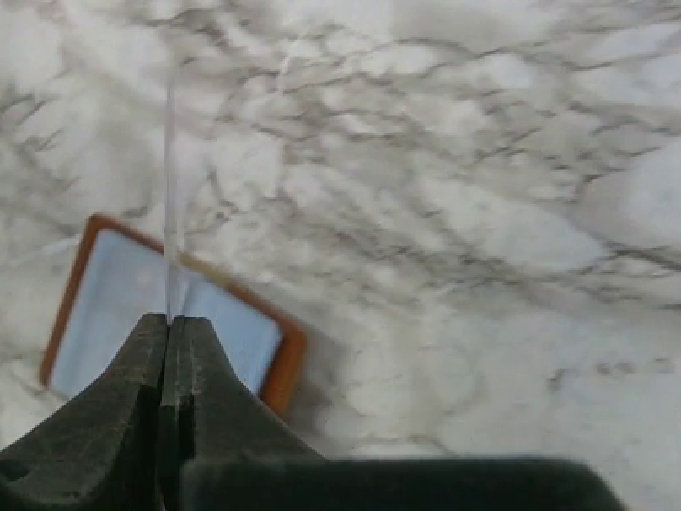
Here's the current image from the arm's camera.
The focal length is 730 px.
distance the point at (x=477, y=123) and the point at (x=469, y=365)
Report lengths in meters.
0.099 m
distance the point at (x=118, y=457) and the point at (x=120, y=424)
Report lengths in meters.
0.011 m
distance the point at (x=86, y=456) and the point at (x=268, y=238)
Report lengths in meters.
0.277 m
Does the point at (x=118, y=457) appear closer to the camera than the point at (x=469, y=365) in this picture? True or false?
true
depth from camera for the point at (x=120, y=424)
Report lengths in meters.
0.085 m
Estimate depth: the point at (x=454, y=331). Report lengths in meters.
0.316 m
